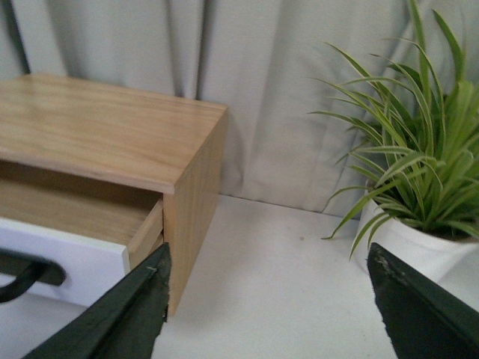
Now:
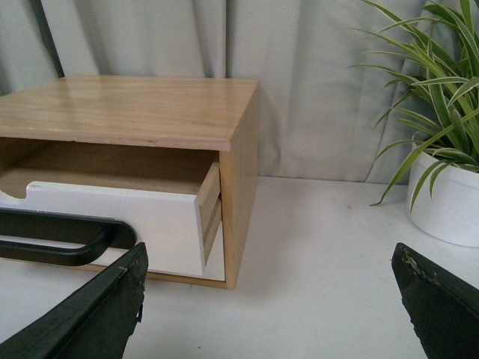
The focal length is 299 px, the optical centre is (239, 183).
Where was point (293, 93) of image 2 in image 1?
[261, 122]
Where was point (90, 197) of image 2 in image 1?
[19, 235]
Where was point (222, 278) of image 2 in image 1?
hidden
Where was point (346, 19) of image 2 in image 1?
[318, 61]
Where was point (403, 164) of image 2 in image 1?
[356, 206]
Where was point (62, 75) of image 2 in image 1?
[26, 71]
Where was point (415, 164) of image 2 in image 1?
[365, 208]
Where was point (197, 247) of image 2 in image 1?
hidden
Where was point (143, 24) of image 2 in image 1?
[117, 35]
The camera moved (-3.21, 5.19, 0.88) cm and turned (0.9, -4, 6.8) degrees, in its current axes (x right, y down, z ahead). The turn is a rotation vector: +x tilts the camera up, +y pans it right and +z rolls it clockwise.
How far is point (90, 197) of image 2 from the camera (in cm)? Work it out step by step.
Match in image 1: (19, 235)
Lens distortion: small
With the camera's turn undone = (19, 235) rotated by (-0.9, 4, -6.8) degrees = (56, 261)
Disparity in y = 261 - 197 = 64 px
Pixels from centre = 261 - 183 = 78 px
Depth = (focal length * move down - pixels from centre * move ahead) / disparity = (299 * 5.19 - 78 * 0.88) / 64 = (1551.81 - 68.64) / 64 = 1483.17 / 64 = 23.2 cm
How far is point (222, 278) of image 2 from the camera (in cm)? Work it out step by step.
Match in image 1: hidden, so can't triangulate
Depth ≈ 37.6 cm
